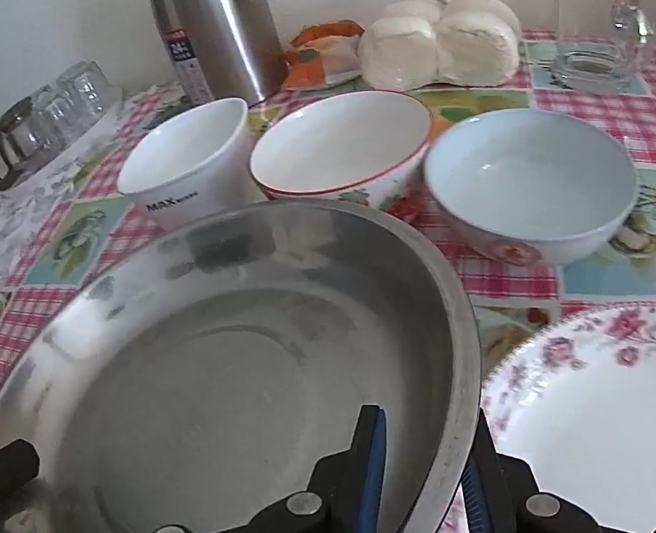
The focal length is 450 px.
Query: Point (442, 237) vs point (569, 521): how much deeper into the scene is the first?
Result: 20.6 centimetres
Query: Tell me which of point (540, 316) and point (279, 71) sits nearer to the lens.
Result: point (540, 316)
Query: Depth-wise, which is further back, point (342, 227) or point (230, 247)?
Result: point (230, 247)
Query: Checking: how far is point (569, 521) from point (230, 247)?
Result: 20.0 centimetres
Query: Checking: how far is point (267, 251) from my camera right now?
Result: 22.3 centimetres
